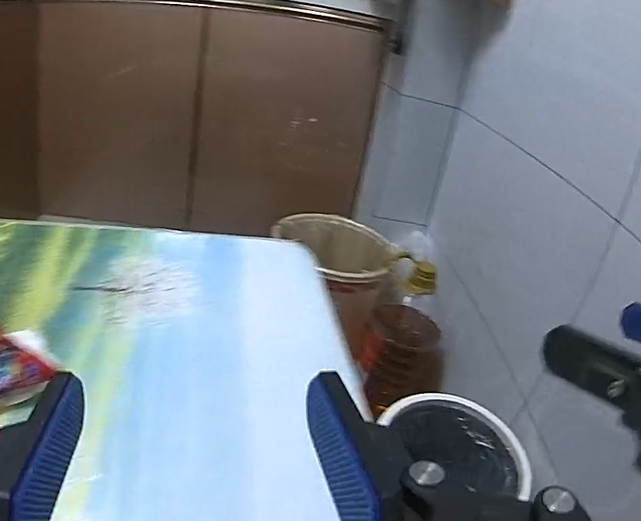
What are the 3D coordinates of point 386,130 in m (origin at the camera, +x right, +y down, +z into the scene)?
(0.168, -0.307, 1.120)

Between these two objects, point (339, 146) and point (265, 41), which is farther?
point (339, 146)

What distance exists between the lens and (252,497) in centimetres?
28.3

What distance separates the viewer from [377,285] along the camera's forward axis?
0.947 metres

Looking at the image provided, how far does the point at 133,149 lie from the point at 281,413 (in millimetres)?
1028

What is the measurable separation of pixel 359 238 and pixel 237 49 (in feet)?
1.780

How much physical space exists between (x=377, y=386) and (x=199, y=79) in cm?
82.6

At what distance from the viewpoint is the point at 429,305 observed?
1095 mm

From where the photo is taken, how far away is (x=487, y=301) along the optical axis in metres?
0.845

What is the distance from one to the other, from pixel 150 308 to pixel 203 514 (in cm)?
21.8

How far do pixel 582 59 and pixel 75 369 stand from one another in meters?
0.751

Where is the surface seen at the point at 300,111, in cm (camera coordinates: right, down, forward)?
(-4.1, -37.6, 118.1)

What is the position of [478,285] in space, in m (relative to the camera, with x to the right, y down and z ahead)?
(0.307, 0.047, 0.887)

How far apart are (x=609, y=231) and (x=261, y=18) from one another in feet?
2.945

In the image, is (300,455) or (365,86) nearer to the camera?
(300,455)

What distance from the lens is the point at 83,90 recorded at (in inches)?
42.27

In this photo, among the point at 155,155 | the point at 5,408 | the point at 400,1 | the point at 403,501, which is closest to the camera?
the point at 403,501

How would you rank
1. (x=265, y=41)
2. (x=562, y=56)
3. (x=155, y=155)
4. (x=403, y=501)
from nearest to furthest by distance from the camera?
(x=403, y=501) → (x=562, y=56) → (x=265, y=41) → (x=155, y=155)

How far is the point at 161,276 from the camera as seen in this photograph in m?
0.468

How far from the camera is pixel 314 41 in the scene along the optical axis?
1095mm

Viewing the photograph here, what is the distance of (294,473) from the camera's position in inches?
12.08

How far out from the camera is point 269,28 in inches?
41.94

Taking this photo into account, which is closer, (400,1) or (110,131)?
(400,1)
